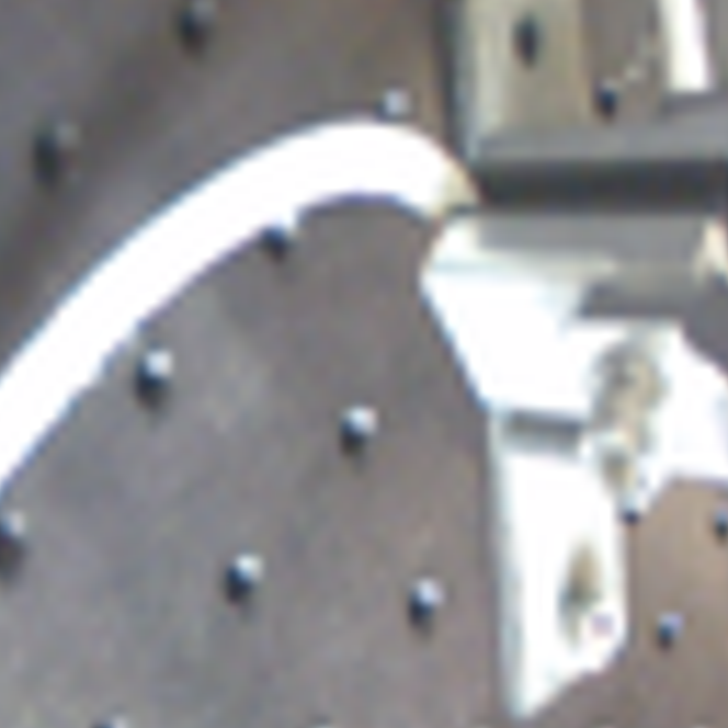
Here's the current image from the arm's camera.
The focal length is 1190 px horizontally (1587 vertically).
The distance between the camera and point [392, 312] comes out to 17.3cm.
Point [153, 267] lies at roughly 12.6cm from the camera.
The actual distance between point [392, 312] and point [62, 62] is close to 5.8cm.
Point [62, 62] has a depth from the camera of 13.5cm.
The depth of point [244, 73] is 15.4cm.
The 3D distance between point [153, 267] and point [244, 73] comes to 3.5cm.
Along the camera's viewing axis, point [278, 392] is 15.9cm out.
Point [437, 665] has a depth from the camera of 18.1cm.
